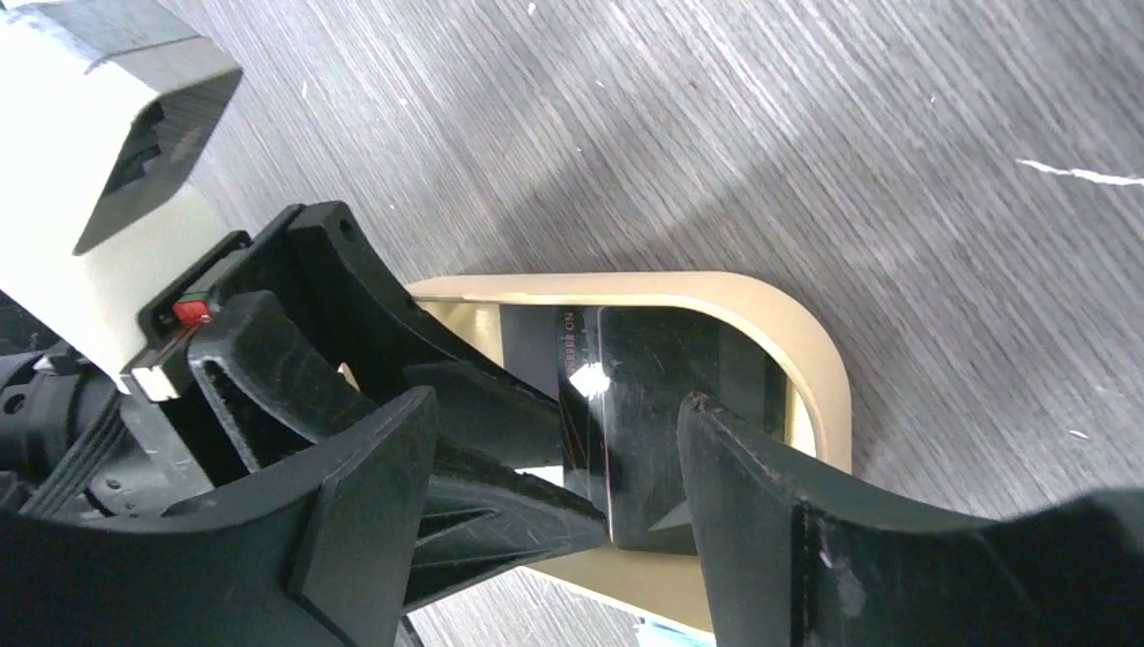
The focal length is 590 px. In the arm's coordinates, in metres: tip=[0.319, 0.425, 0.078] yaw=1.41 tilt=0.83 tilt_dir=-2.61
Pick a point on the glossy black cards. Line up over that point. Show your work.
Glossy black cards: at (648, 405)
Spot straight below the gripper: (619, 365)
Gap right in the picture ≈ 0.008 m
Gap up in the picture ≈ -0.012 m
Picture right, in the arm's axes = (cos(yaw), sin(yaw)) = (cos(1.41), sin(1.41)) = (0.160, 0.987)
Picture up, in the arm's axes = (-sin(yaw), cos(yaw)) = (-0.987, 0.160)
Move = gap right × picture right + gap up × picture up = 0.008 × (0.160, 0.987) + (-0.012) × (-0.987, 0.160) = (0.013, 0.006) m
Target = tip + move = (0.319, 0.425) + (0.013, 0.006) = (0.332, 0.431) m
Distance to move = √(0.013² + 0.006²) = 0.014 m
Already lined up (within 0.02 m)? 0.014 < 0.02, so yes
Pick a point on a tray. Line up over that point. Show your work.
Tray: at (816, 364)
Spot straight below the gripper: (619, 365)
Gap right in the picture ≈ 0.055 m
Gap up in the picture ≈ 0.011 m
Picture right, in the arm's axes = (cos(yaw), sin(yaw)) = (cos(1.41), sin(1.41)) = (0.160, 0.987)
Picture up, in the arm's axes = (-sin(yaw), cos(yaw)) = (-0.987, 0.160)
Move = gap right × picture right + gap up × picture up = 0.055 × (0.160, 0.987) + 0.011 × (-0.987, 0.160) = (-0.002, 0.056) m
Target = tip + move = (0.319, 0.425) + (-0.002, 0.056) = (0.317, 0.481) m
Distance to move = √((-0.002)² + 0.056²) = 0.056 m
Already lined up (within 0.02 m)? 0.056 ≥ 0.02, so no
